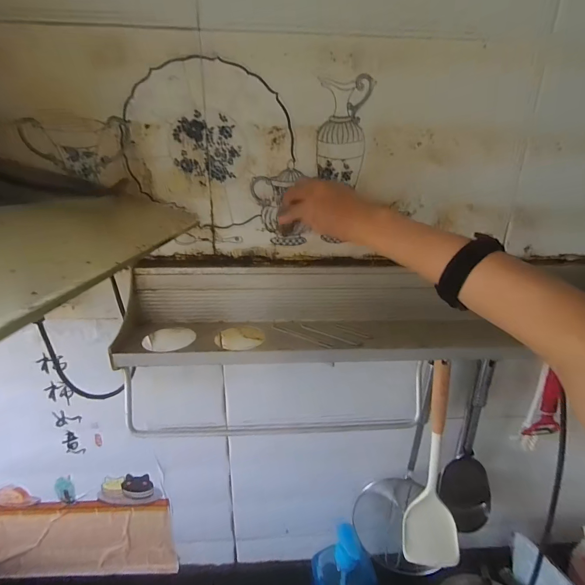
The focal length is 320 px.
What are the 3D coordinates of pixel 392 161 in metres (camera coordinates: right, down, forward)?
(0.143, -0.187, 0.456)

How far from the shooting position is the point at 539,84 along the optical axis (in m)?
0.439

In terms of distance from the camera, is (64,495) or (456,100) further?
(64,495)

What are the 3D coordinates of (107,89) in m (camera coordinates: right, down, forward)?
(-0.235, -0.257, 0.400)

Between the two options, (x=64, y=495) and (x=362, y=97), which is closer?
(x=362, y=97)

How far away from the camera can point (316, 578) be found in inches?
22.73

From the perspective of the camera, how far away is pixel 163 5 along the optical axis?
379mm

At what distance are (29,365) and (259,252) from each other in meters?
0.422

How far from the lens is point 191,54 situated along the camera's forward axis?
395 mm

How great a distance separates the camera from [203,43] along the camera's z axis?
0.393 metres

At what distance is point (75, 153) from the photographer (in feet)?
1.391

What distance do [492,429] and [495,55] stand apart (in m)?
0.709

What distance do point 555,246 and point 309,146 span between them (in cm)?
44.1

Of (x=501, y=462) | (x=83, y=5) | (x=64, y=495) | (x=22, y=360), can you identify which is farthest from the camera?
(x=501, y=462)

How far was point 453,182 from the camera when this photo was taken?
1.555 ft

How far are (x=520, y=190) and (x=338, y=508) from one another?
69.6cm

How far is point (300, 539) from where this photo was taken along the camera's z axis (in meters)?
0.702

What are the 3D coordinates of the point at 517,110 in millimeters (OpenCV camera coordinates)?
(310, -251, 442)

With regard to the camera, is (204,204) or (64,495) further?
(64,495)

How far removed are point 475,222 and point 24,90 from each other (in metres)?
0.643

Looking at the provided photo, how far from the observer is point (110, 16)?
1.249 feet

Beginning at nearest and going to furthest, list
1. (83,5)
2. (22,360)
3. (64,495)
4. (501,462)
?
(83,5) → (22,360) → (64,495) → (501,462)

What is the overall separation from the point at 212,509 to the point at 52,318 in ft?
1.634
